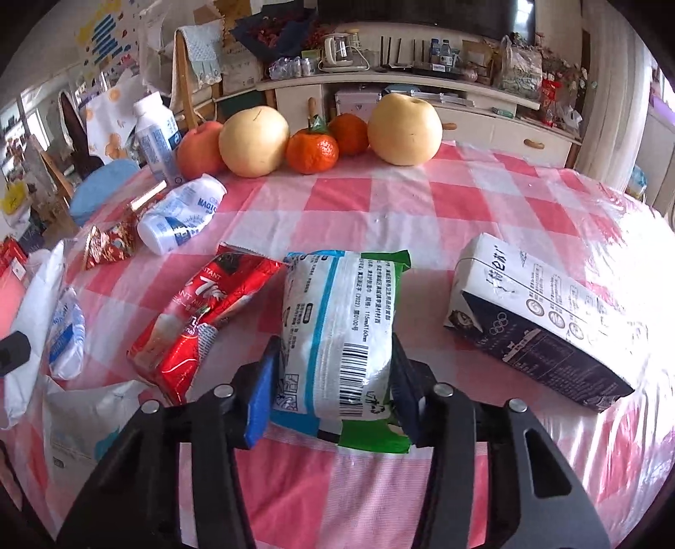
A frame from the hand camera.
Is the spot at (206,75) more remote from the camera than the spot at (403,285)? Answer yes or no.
yes
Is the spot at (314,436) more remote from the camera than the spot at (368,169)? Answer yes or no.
no
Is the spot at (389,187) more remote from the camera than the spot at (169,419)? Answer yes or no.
yes
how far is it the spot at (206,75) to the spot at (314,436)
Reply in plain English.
About 146.3 cm apart.
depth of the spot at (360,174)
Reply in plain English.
About 24.4 cm.
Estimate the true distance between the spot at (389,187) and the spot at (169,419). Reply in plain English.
Estimated: 23.1 cm.
